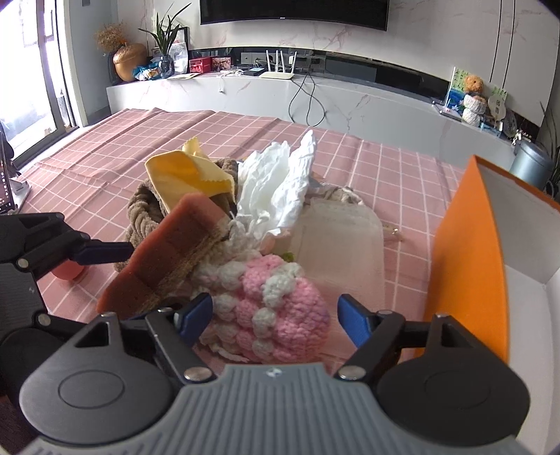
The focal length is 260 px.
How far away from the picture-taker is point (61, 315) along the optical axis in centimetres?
19.6

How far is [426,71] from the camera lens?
44.36 inches

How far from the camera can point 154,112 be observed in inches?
24.16

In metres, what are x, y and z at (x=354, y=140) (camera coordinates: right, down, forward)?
(0.151, -0.187, 0.475)

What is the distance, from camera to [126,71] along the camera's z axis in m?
1.612

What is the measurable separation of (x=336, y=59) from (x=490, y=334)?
1.685 meters

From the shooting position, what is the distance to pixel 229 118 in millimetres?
546

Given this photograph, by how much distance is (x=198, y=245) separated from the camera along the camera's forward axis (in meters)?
0.150

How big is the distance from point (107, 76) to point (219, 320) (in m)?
2.741

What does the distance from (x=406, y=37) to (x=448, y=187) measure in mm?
1319

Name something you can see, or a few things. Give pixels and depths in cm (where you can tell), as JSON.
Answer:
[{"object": "translucent pouch", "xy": [339, 245], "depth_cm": 22.6}, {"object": "stand", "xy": [6, 188]}, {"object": "orange box", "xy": [465, 266], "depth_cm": 14.8}, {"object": "small pink ball", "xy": [68, 271], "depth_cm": 21.1}]

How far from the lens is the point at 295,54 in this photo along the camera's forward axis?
1.346m

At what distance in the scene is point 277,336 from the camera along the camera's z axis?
5.71 inches

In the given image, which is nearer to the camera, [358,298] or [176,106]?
[358,298]

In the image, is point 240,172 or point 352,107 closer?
point 240,172

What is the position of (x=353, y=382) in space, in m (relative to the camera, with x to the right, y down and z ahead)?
(0.018, 0.035, 0.053)

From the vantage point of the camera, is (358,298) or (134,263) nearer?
(134,263)

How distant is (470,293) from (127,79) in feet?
8.209
